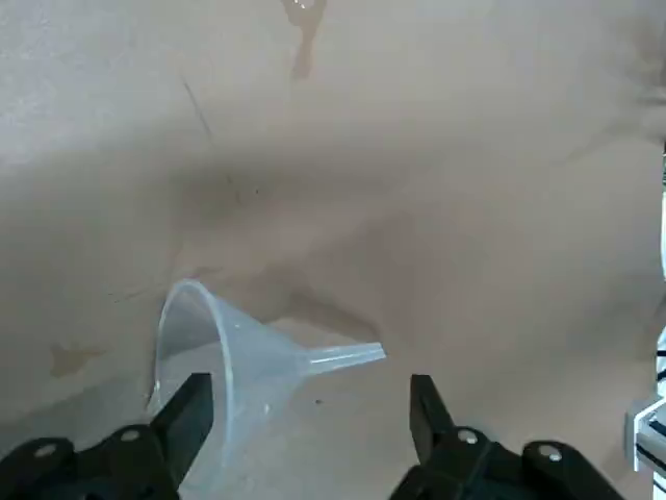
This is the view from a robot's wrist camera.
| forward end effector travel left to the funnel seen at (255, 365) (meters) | 0.05 |
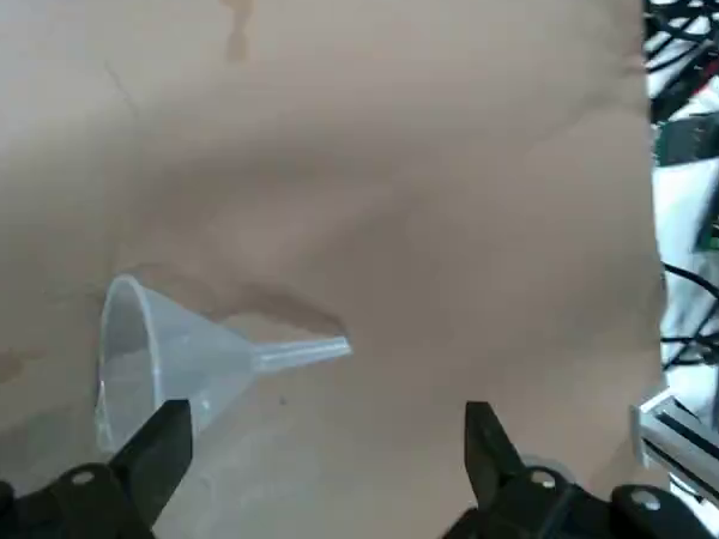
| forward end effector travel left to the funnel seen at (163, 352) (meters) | 0.08 |
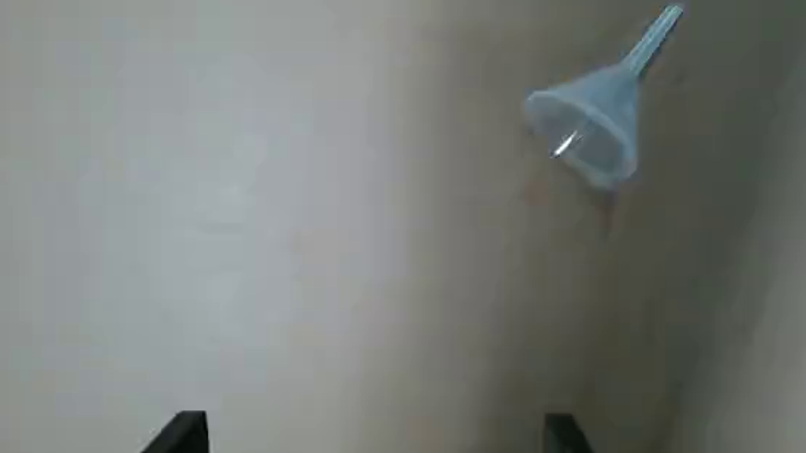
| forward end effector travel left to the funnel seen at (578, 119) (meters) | 0.30 |
